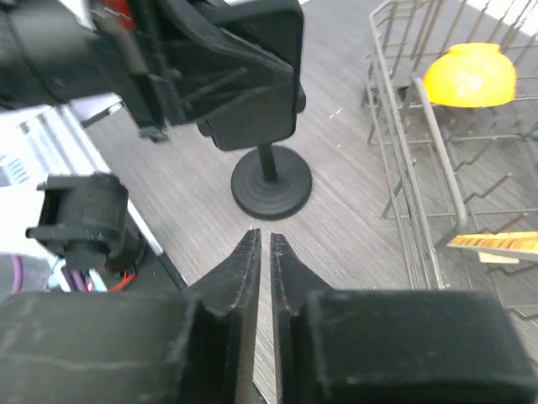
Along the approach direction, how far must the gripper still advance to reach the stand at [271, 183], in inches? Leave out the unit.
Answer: 9
